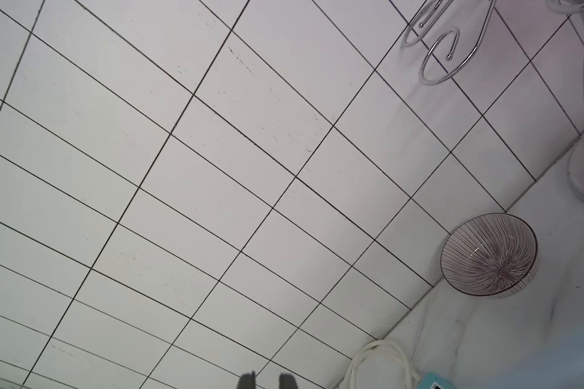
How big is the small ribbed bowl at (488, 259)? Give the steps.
Actual size: about 10.2 cm
Opposite edges: (486, 296), (491, 214)
Size in pixels = sqrt((491 - 486)^2 + (296 - 214)^2) = 82 px
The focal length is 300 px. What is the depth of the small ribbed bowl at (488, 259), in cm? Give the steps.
Depth = focal length * actual size / size in pixels = 300 * 10.2 / 82 = 37.3 cm
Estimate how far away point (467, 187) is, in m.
0.429
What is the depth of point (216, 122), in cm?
35.6
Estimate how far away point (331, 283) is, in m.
0.468
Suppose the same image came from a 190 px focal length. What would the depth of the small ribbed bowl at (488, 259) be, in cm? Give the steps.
Depth = focal length * actual size / size in pixels = 190 * 10.2 / 82 = 23.6 cm
